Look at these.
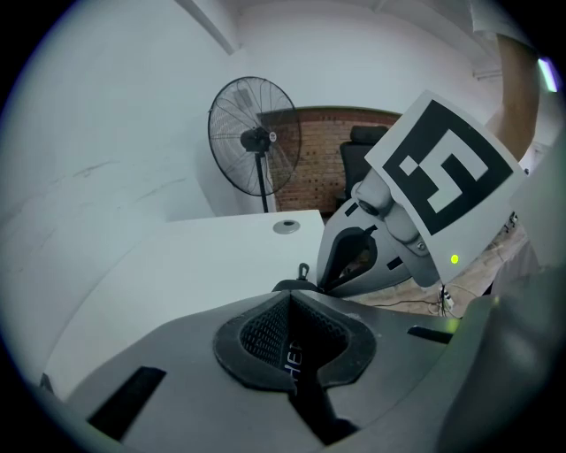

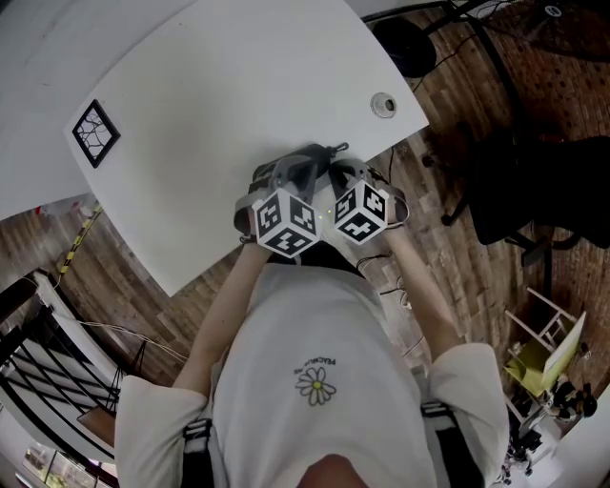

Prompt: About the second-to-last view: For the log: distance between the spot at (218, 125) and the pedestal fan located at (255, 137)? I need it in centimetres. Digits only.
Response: 26.6

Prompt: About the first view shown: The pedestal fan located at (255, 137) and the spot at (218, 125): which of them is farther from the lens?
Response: pedestal fan located at (255, 137)

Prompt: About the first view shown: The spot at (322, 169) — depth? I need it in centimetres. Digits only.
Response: 161.1

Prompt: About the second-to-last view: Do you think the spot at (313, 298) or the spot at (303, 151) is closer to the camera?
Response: spot at (313, 298)

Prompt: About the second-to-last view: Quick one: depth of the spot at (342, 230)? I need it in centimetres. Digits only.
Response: 13.1

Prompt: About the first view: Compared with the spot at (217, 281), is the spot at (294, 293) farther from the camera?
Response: no

